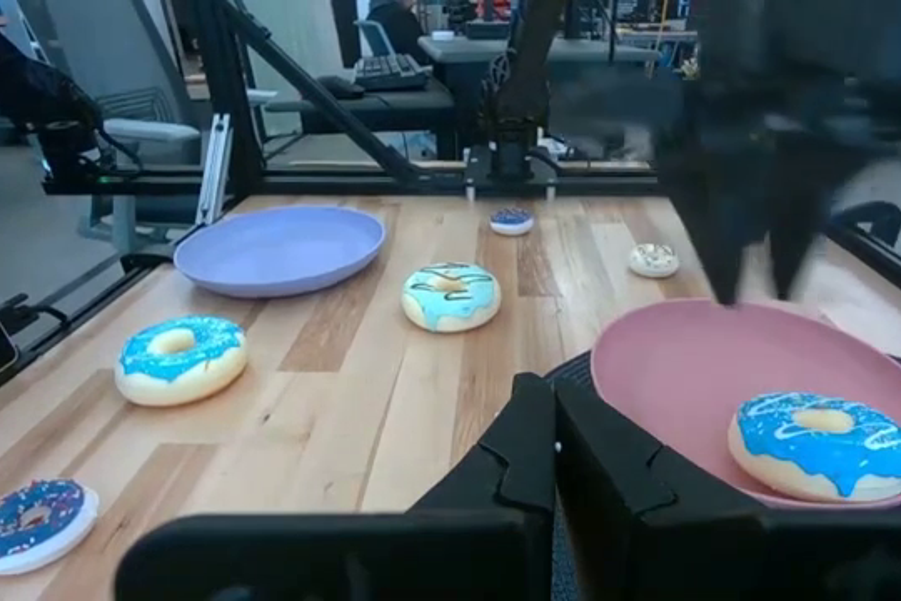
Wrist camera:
Q1. To grab the dark blue sprinkled donut @ (2,536), do I steer left or right?
A1. left

Q2. How distant is the pink plate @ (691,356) from the gripper fingertips? Answer in m. Leave out the unit.
A2. 0.30

Q3. Report the distance the dark blue sprinkled donut @ (2,536) lies ahead of the fingertips along the gripper's heading. Answer in m. Leave out the unit.
A3. 0.09

